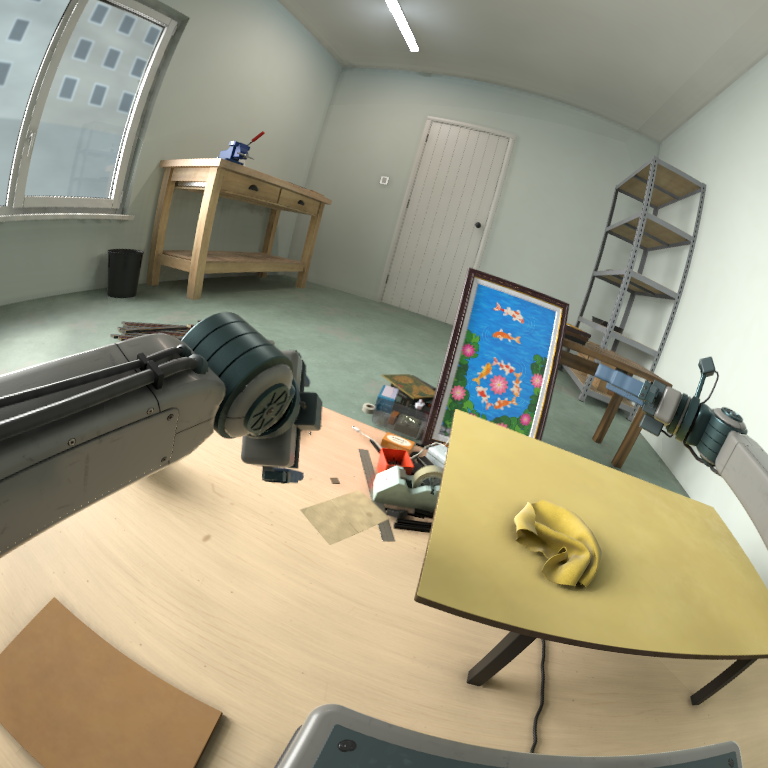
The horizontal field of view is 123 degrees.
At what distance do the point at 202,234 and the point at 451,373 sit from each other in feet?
5.601

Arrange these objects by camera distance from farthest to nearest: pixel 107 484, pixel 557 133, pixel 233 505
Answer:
pixel 557 133 → pixel 233 505 → pixel 107 484

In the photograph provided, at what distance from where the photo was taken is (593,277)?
104.76 inches

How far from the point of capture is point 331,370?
1477 mm

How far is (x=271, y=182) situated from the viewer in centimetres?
211.3

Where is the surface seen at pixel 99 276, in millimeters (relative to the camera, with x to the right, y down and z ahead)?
(-1809, -683, 1692)

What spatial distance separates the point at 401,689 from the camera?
0.378 metres

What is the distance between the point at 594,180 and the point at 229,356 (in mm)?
3700

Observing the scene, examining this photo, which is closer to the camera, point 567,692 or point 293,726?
point 293,726

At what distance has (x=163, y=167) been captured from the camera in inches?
69.25

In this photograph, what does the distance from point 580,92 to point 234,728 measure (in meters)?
4.059

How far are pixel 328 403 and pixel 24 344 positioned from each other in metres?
1.264

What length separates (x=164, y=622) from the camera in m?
0.365

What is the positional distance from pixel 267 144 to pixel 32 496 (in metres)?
3.480

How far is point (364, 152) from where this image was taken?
3166 mm

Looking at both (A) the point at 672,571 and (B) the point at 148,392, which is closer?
(B) the point at 148,392

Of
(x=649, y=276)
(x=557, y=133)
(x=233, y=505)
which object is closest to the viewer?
(x=233, y=505)

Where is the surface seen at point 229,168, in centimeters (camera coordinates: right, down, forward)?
(-91.1, -127.1, 170.3)

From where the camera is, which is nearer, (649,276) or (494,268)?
(649,276)

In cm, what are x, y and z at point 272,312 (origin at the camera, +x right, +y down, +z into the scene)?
(-69.5, -44.6, 212.2)

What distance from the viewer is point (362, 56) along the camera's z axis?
2.585m

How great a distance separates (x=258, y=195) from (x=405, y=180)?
1.647 metres

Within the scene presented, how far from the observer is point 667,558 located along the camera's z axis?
1.362 feet
